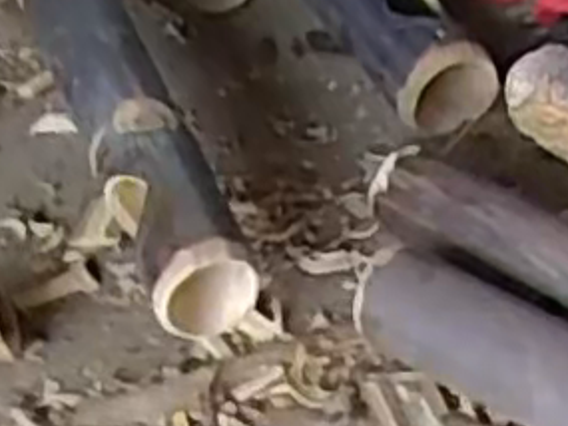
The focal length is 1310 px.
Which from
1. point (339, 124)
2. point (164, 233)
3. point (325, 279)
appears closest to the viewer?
point (164, 233)

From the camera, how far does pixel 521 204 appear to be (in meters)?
0.747

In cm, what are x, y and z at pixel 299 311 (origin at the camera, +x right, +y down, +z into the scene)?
(1.0, 5.9, 79.2)

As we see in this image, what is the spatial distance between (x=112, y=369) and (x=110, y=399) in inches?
0.97

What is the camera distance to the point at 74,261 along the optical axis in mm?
846

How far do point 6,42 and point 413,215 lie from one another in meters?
0.429

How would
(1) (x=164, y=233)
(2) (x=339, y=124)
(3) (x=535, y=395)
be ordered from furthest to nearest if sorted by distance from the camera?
1. (2) (x=339, y=124)
2. (1) (x=164, y=233)
3. (3) (x=535, y=395)

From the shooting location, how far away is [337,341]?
2.467 ft

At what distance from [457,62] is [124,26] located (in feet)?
0.711

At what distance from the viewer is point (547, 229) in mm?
722

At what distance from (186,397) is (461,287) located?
168mm

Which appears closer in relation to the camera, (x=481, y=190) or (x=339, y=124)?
(x=481, y=190)

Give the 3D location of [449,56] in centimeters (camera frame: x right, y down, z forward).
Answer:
(10.6, -10.0, 83.5)

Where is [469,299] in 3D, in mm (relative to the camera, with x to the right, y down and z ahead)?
(99, 46, 694)

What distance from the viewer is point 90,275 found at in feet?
2.737

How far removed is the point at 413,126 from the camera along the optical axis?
2.874ft

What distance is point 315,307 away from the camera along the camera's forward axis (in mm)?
793

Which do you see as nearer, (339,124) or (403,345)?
(403,345)

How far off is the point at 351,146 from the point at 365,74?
0.190ft

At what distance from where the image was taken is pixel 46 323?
0.818 meters

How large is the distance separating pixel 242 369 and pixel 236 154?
202 millimetres

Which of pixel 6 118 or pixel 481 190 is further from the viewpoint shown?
pixel 6 118

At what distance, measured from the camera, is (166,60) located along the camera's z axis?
98.7 centimetres
